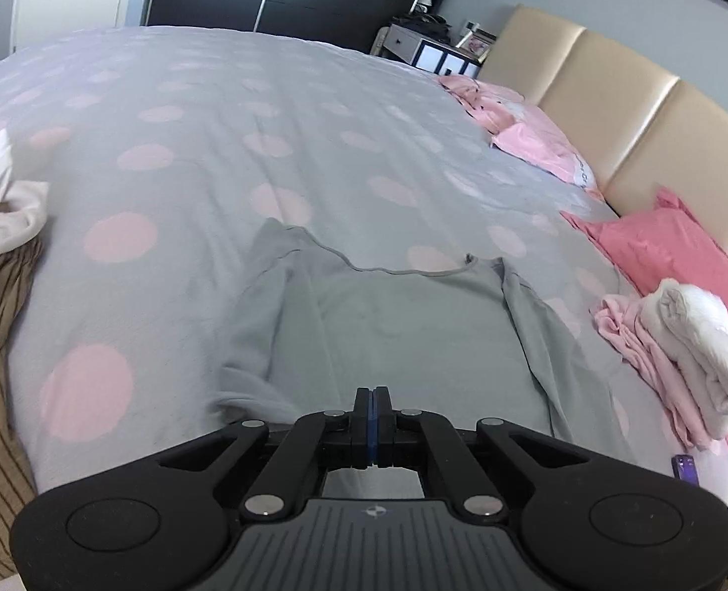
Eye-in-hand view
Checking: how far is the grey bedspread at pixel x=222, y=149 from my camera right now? about 43.9 centimeters
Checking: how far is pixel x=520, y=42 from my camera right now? about 124.2 centimeters
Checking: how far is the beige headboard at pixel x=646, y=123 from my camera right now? about 82.1 centimeters
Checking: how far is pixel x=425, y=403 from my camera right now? about 27.9 centimeters
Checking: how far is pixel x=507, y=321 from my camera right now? about 38.2 centimeters
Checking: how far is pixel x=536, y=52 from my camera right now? about 117.7 centimeters
